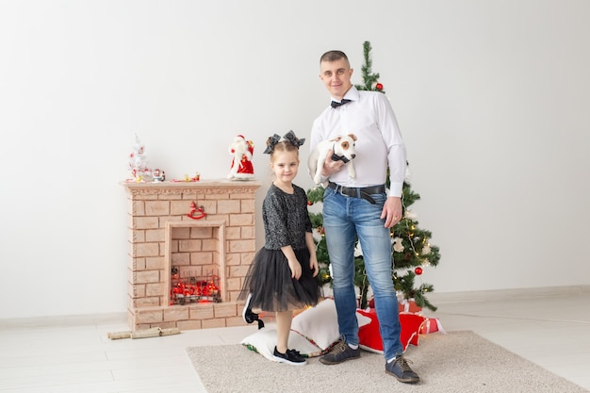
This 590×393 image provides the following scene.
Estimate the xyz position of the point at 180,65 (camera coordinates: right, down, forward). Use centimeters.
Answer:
(-72, -82, 468)

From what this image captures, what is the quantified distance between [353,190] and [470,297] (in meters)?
2.14

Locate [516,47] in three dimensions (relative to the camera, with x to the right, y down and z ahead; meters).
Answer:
(1.57, -1.05, 5.28)

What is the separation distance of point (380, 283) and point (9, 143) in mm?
2417

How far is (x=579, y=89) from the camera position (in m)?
5.44

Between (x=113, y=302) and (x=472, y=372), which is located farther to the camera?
(x=113, y=302)

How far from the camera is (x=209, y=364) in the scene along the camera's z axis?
364 cm

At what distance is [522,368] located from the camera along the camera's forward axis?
11.6 feet

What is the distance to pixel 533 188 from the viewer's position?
5.37 meters

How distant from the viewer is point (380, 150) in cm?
348

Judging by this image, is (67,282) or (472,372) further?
(67,282)

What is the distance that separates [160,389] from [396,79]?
2.73m

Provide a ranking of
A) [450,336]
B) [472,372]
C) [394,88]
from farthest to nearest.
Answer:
[394,88]
[450,336]
[472,372]

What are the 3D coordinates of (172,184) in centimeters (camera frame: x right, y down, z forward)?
(-73, -7, 444)

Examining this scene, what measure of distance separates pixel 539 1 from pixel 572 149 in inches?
43.0

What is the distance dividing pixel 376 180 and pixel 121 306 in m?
2.02

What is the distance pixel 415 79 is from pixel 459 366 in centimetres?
220

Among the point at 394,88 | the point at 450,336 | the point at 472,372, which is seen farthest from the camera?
the point at 394,88

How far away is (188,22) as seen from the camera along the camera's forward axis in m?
4.67

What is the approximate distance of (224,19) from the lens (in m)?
4.74

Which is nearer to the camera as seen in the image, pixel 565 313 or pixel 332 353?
pixel 332 353

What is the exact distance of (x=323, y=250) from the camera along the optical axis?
426 centimetres

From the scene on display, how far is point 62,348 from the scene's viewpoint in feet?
13.2
